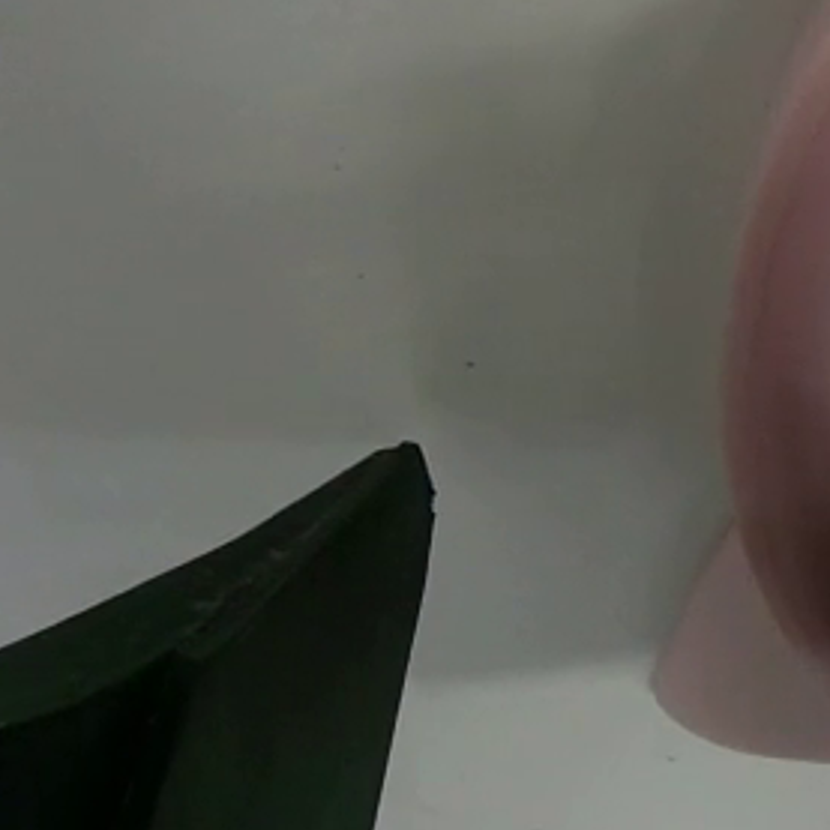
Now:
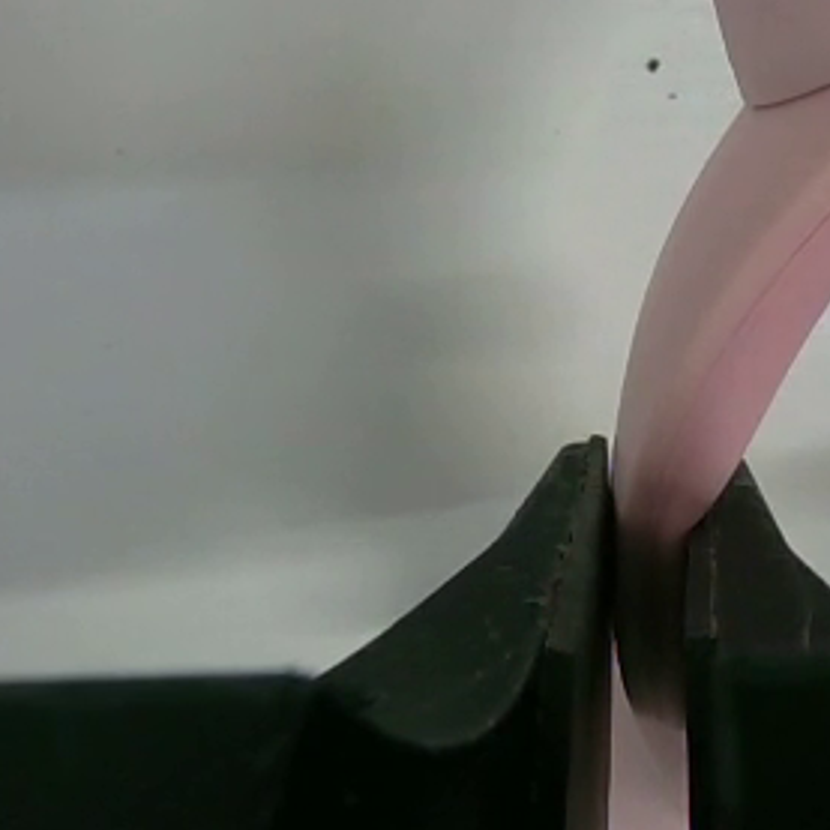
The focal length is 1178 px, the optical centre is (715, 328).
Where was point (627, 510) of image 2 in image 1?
on the gripper
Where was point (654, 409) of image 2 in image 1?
moved
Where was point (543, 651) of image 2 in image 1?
on the gripper
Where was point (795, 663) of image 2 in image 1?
on the gripper
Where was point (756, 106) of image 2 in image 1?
moved
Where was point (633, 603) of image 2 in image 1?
on the gripper
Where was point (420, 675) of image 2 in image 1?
on the gripper
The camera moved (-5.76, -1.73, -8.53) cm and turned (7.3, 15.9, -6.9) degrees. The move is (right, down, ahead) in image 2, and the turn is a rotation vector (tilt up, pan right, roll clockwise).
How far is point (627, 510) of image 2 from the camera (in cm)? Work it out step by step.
Same point in image 1: it moves with the camera, so can't triangulate
Depth ~ 11.5 cm
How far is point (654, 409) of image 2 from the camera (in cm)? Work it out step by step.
Same point in image 1: it moved, so can't triangulate
Depth ~ 11.0 cm
